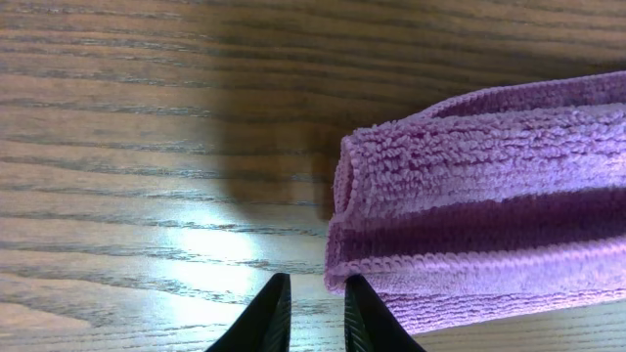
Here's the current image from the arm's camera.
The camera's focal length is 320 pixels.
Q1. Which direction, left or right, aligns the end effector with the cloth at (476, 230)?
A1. right

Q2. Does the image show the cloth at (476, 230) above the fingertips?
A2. yes

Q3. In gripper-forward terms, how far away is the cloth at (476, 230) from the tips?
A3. about 1.2 centimeters

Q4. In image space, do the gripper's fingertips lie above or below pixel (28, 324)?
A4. above

